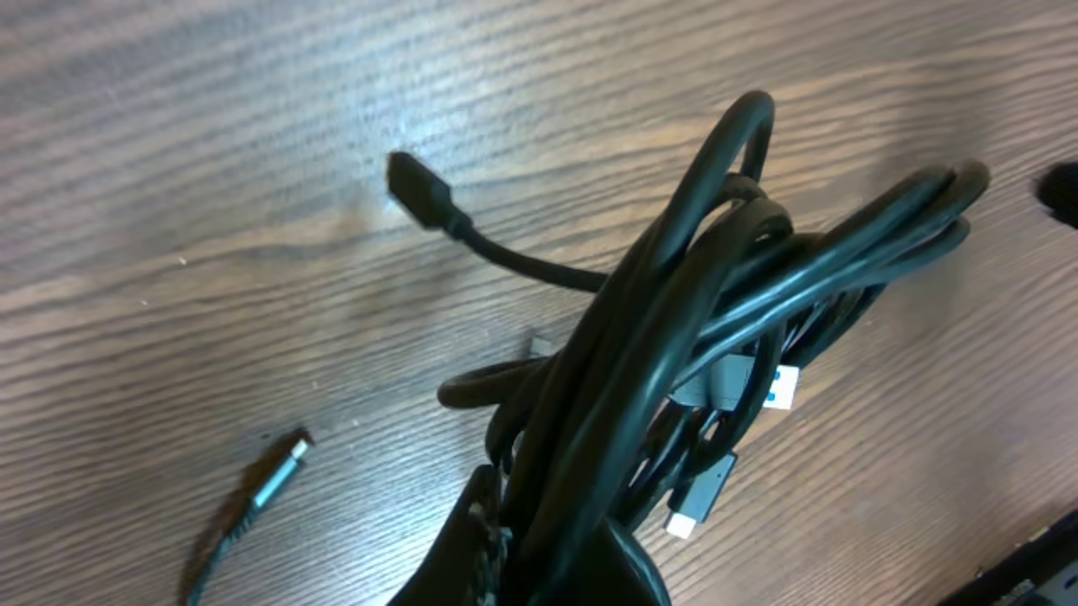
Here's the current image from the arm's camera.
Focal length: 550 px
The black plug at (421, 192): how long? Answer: ~39 mm
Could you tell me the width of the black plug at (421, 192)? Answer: ~18 mm
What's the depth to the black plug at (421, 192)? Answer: ~221 mm
